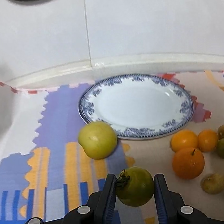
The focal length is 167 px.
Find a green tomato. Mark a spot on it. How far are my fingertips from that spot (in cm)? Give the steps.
Where the fingertips would meet: at (134, 179), depth: about 13.1 cm
Green tomato: at (135, 190), depth: about 10.6 cm
Forward = object depth - fingertip depth = 10.6 - 13.1 = -2.5 cm
Right of the fingertips: about 0.1 cm
Down from the fingertips: about 0.1 cm
Distance = sqrt(forward^2 + right^2 + down^2) = sqrt((-2.5)^2 + 0.1^2 + 0.1^2) = 2.5 cm
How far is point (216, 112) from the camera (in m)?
0.30
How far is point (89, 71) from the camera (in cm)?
36.2
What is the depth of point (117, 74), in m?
0.38
